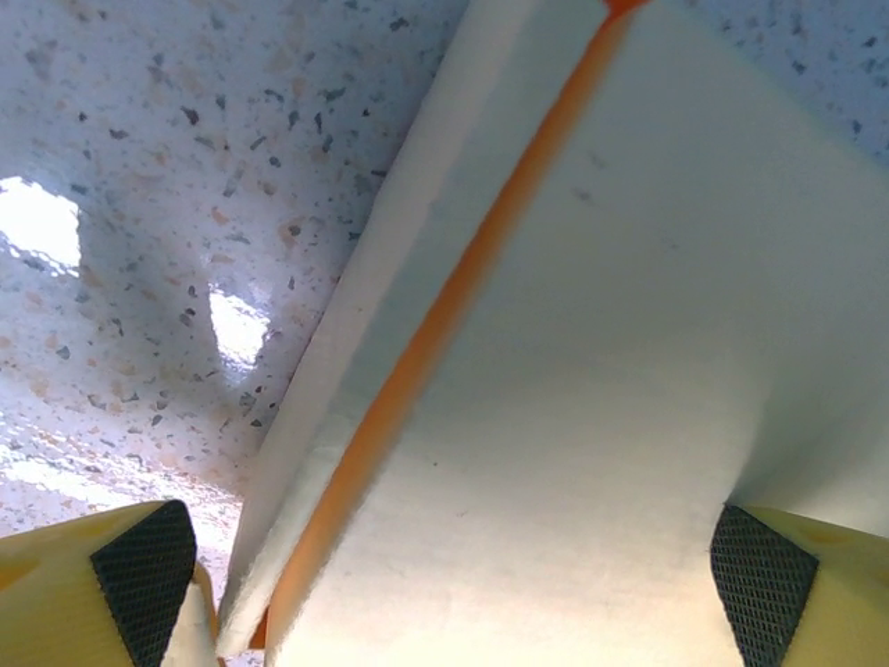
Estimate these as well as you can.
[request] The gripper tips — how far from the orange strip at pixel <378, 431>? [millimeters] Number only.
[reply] 32
